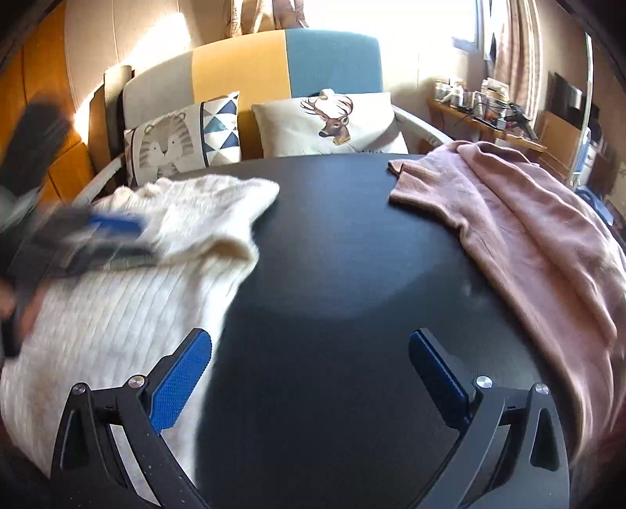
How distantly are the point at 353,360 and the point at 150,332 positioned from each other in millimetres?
163

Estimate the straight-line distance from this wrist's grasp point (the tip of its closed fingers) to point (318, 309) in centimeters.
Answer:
6.0

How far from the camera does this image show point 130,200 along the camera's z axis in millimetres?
310

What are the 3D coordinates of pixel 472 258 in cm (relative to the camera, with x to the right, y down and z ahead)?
(17.5, -0.2, 21.3)

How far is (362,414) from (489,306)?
15.0cm

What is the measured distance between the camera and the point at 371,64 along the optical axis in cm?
68.7

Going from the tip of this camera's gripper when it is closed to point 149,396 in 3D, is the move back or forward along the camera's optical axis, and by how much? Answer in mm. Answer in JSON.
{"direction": "back", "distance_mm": 73}

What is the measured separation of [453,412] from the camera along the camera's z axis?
60 millimetres

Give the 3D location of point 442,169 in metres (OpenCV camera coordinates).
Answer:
(0.222, -0.150, 0.332)

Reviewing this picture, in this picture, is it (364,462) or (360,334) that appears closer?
(364,462)

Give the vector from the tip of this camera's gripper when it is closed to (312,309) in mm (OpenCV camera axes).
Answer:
(3, 3, 60)

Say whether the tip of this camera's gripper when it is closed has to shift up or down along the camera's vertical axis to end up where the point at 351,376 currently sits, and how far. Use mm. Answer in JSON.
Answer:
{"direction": "down", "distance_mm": 43}

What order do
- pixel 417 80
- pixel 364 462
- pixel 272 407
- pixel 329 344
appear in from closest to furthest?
pixel 364 462 → pixel 272 407 → pixel 329 344 → pixel 417 80

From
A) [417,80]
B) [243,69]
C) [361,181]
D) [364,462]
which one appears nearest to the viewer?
[364,462]

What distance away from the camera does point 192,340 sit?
0.309ft

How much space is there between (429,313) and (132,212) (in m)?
0.393

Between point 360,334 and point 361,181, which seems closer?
point 360,334

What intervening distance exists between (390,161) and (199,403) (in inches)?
15.67

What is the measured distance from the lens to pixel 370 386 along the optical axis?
142mm

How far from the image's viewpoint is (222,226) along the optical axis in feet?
0.720

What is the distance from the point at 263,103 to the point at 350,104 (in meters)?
0.300

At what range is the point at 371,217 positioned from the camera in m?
0.267

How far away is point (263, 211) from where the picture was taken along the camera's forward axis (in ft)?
0.893

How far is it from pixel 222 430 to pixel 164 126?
937mm

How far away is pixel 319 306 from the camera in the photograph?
7.52 inches

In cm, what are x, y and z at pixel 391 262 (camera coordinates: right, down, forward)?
(7.8, 0.3, 21.8)

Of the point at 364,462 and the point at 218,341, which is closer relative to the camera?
the point at 364,462
